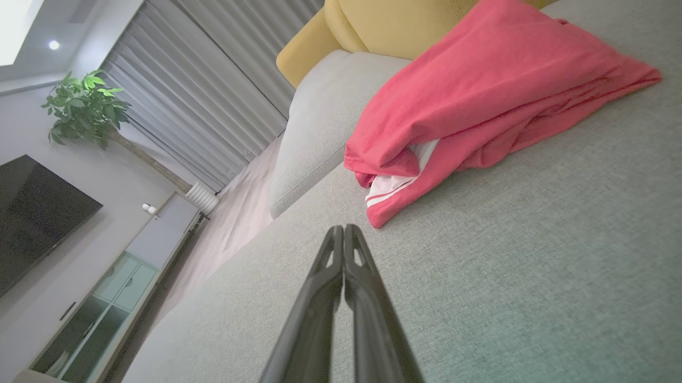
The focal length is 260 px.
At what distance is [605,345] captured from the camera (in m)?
0.11

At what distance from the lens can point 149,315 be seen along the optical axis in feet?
7.27

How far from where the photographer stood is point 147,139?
362.1 cm

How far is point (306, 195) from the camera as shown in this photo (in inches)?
17.93

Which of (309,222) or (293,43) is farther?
(293,43)

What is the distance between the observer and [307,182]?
664 mm

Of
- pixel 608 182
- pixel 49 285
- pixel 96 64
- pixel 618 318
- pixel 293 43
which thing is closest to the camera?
pixel 618 318

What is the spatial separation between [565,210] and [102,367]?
94.72 inches

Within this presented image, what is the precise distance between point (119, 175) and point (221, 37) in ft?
6.68

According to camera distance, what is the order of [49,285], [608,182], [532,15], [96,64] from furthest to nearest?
[96,64] → [49,285] → [532,15] → [608,182]

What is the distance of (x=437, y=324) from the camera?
15.9cm

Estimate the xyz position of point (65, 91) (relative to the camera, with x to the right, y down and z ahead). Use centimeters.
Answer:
(-280.8, -123.8, 251.2)

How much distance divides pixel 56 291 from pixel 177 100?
2625 millimetres

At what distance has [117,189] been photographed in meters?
2.78

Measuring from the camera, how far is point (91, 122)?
270.0 centimetres

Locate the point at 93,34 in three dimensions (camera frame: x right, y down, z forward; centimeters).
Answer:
(-288.1, -207.9, 286.4)

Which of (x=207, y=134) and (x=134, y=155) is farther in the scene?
(x=207, y=134)

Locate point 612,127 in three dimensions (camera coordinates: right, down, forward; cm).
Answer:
(17.4, -5.4, 16.0)

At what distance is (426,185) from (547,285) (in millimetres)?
103

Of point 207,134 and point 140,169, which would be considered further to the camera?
point 207,134

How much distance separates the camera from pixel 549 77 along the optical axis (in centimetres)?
16.3

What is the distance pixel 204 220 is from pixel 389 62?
3254mm

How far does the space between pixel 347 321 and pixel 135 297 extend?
8.065 ft
